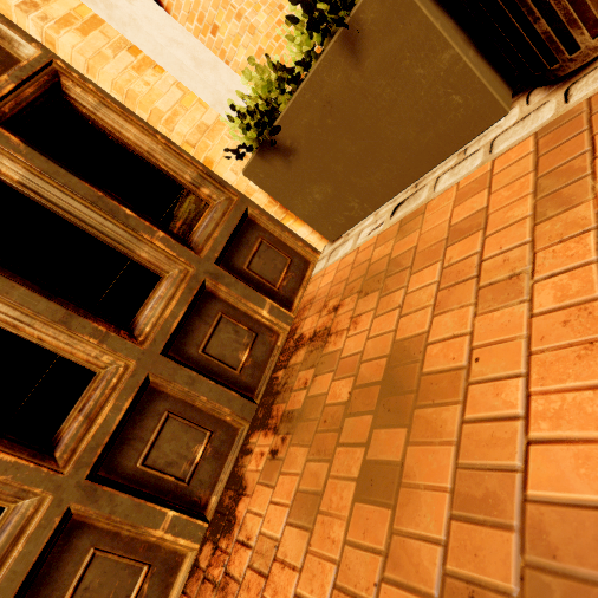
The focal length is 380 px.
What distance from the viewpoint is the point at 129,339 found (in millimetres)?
2298

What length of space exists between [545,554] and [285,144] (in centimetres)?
226

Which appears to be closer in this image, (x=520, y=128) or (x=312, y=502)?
(x=312, y=502)

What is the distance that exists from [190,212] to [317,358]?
1543 millimetres

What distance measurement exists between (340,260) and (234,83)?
1.57 meters

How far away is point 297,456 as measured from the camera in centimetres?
175

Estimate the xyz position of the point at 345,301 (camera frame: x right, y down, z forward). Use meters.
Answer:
(0.28, 0.02, 2.26)

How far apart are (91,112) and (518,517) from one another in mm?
3210

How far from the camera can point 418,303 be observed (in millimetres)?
1629

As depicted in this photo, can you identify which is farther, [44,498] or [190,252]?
[190,252]

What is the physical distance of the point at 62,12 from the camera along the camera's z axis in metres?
2.56

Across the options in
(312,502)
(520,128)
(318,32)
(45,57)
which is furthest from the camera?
(45,57)

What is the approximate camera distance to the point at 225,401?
95.7 inches

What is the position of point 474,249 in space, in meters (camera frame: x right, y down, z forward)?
(0.72, -0.20, 1.51)

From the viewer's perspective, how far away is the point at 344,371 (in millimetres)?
1831

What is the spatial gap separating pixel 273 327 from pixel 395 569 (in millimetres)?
1953

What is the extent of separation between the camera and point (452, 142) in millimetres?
1969

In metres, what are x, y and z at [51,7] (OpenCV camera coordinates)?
(-1.55, -1.83, 2.54)

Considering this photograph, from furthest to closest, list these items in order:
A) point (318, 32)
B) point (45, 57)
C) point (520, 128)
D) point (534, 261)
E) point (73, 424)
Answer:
point (45, 57)
point (73, 424)
point (318, 32)
point (520, 128)
point (534, 261)

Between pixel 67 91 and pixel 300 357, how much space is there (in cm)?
234

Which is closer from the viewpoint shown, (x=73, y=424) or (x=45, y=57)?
(x=73, y=424)

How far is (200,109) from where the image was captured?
2897mm

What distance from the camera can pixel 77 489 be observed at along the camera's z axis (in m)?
1.91
